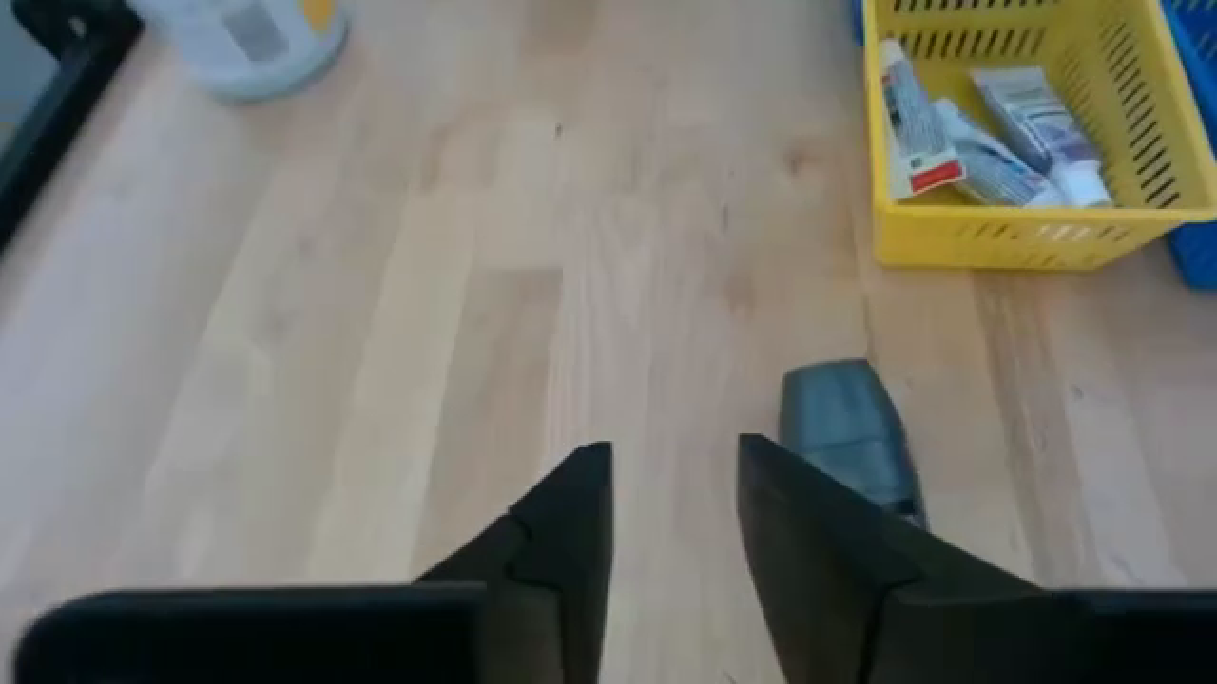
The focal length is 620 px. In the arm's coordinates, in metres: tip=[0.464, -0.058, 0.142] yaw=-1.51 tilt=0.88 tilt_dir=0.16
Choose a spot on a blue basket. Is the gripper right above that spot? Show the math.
Blue basket: at (1185, 247)
Spot straight below the gripper: (686, 588)
Error right in the picture ≈ 0.208 m
Error up in the picture ≈ 0.120 m
Picture right, in the arm's axes = (cos(yaw), sin(yaw)) = (cos(-1.51), sin(-1.51)) = (0.061, -0.998)
Picture up, in the arm's axes = (-sin(yaw), cos(yaw)) = (0.998, 0.061)
Move = error right × picture right + error up × picture up = 0.208 × (0.061, -0.998) + 0.120 × (0.998, 0.061) = (0.132, -0.200) m
Target = tip + move = (0.464, -0.058) + (0.132, -0.200) = (0.596, -0.258) m
Distance to move = √(0.132² + (-0.200)²) = 0.240 m
Lined up (within 0.02 m)? 0.240 ≥ 0.02, so no
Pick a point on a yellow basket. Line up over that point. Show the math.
Yellow basket: at (1100, 44)
Spot straight below the gripper: (686, 588)
Error right in the picture ≈ 0.198 m
Error up in the picture ≈ 0.215 m
Picture right, in the arm's axes = (cos(yaw), sin(yaw)) = (cos(-1.51), sin(-1.51)) = (0.061, -0.998)
Picture up, in the arm's axes = (-sin(yaw), cos(yaw)) = (0.998, 0.061)
Move = error right × picture right + error up × picture up = 0.198 × (0.061, -0.998) + 0.215 × (0.998, 0.061) = (0.227, -0.184) m
Target = tip + move = (0.464, -0.058) + (0.227, -0.184) = (0.691, -0.242) m
Distance to move = √(0.227² + (-0.184)²) = 0.292 m
Lined up already (within 0.02 m)? 0.292 ≥ 0.02, so no
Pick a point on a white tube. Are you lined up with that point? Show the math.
White tube: at (1003, 183)
Spot straight below the gripper: (686, 588)
Error right in the picture ≈ 0.146 m
Error up in the picture ≈ 0.154 m
Picture right, in the arm's axes = (cos(yaw), sin(yaw)) = (cos(-1.51), sin(-1.51)) = (0.061, -0.998)
Picture up, in the arm's axes = (-sin(yaw), cos(yaw)) = (0.998, 0.061)
Move = error right × picture right + error up × picture up = 0.146 × (0.061, -0.998) + 0.154 × (0.998, 0.061) = (0.163, -0.136) m
Target = tip + move = (0.464, -0.058) + (0.163, -0.136) = (0.627, -0.194) m
Distance to move = √(0.163² + (-0.136)²) = 0.212 m
Lined up (within 0.02 m)? 0.212 ≥ 0.02, so no
